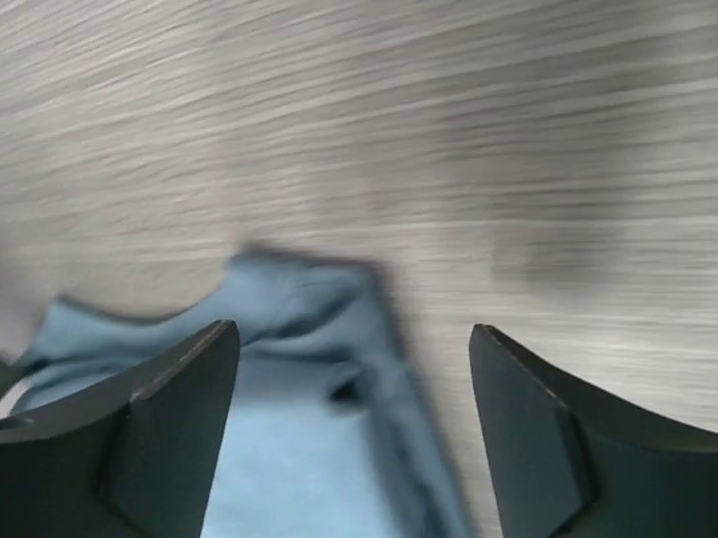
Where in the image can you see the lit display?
no lit display visible
Does this frame include the cloth?
yes
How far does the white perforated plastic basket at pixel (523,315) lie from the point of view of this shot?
not in the image
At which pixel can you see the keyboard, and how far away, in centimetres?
not visible
